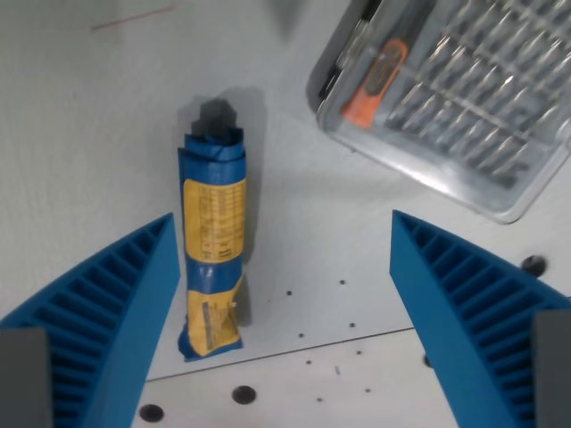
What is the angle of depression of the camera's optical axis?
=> 64 degrees
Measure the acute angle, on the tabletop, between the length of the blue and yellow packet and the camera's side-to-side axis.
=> 87 degrees
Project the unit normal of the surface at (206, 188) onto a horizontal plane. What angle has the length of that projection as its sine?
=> 26 degrees
